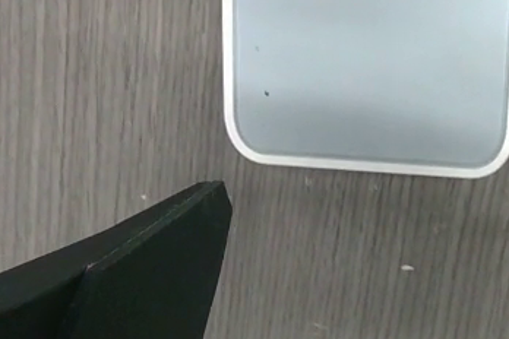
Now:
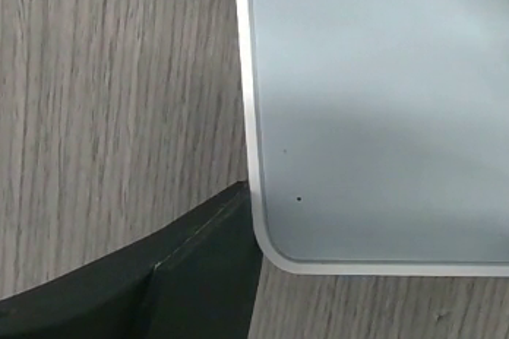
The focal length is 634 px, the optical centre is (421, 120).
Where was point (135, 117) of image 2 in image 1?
[161, 47]
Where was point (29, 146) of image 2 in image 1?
[71, 76]
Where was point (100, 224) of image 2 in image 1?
[132, 146]
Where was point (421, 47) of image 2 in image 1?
out of view
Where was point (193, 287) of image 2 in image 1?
on the gripper
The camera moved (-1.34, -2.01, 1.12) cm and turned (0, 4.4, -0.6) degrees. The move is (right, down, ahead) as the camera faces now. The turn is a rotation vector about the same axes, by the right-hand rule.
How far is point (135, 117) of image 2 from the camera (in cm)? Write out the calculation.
Same point in image 1: (161, 47)
Lens distortion: small
Without the rotation = (161, 47) rotated by (0, -4.4, 0.6) degrees = (103, 41)
Shift in y = 41 − 117 = -76 px
Pixels from centre = 41 − 120 = -79 px
Depth = (focal length × move down − pixels from centre × move ahead) ÷ shift = (634 × (-2.01) − (-79) × 1.12) ÷ (-76) = (-1274.34 − (-88.48)) ÷ (-76) = -1185.86 ÷ (-76) = 15.6 cm
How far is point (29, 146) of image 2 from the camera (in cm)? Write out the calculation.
Same point in image 1: (71, 76)
Lens distortion: small
Without the rotation = (71, 76) rotated by (0, -4.4, 0.6) degrees = (5, 70)
Shift in y = 70 − 146 = -76 px
Pixels from centre = 70 − 120 = -50 px
Depth = (focal length × move down − pixels from centre × move ahead) ÷ shift = (634 × (-2.01) − (-50) × 1.12) ÷ (-76) = (-1274.34 − (-56)) ÷ (-76) = -1218.34 ÷ (-76) = 16.0 cm
